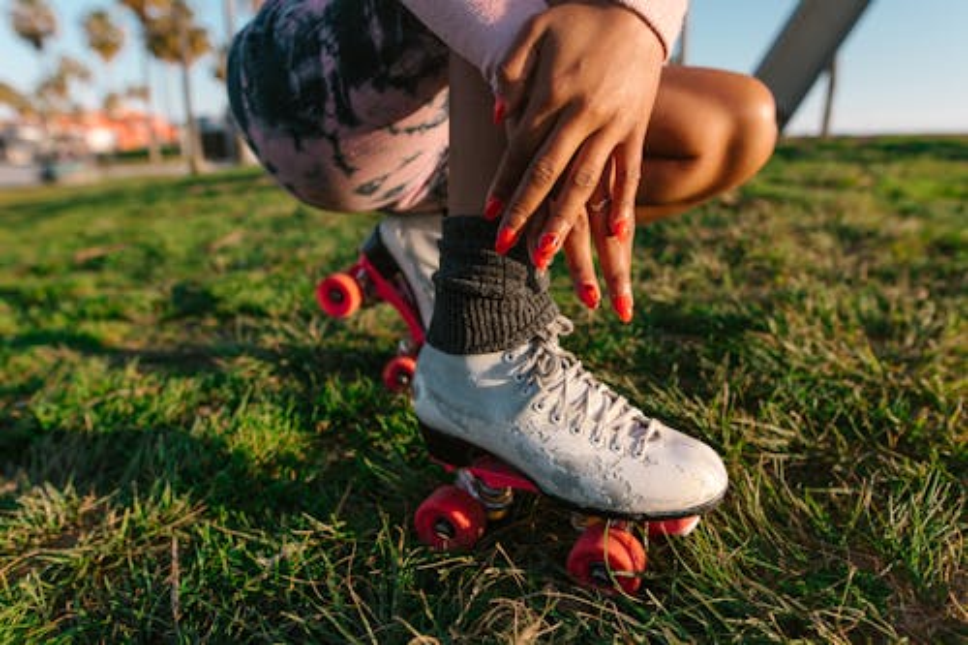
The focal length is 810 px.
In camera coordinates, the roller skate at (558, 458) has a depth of 64.7 cm.
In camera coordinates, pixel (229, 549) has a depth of 69.8 cm.
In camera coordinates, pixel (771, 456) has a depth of 75.9 cm.
